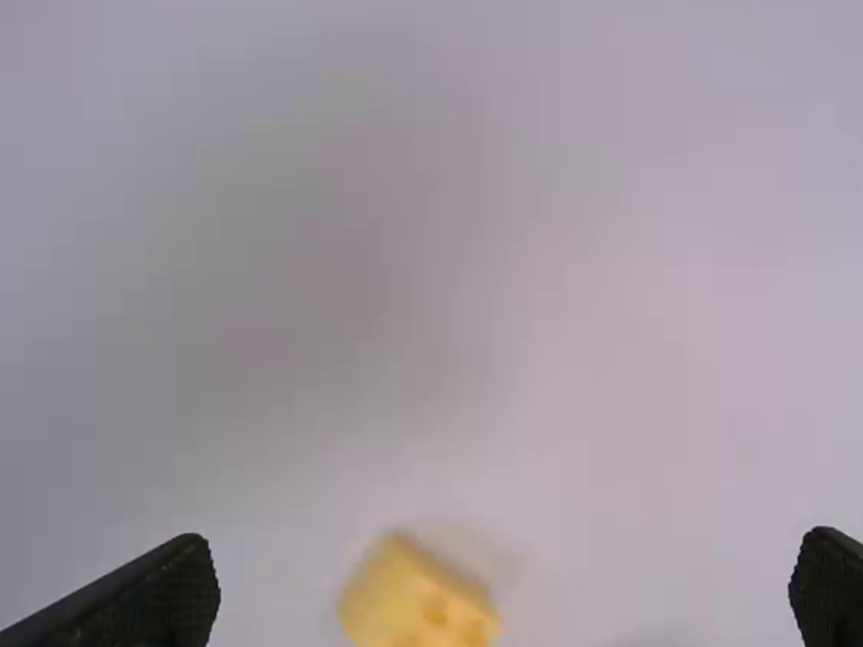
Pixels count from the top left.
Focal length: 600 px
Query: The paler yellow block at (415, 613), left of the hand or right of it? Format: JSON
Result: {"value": "left"}
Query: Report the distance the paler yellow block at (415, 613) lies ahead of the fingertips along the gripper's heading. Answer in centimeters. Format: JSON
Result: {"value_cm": 6.8}
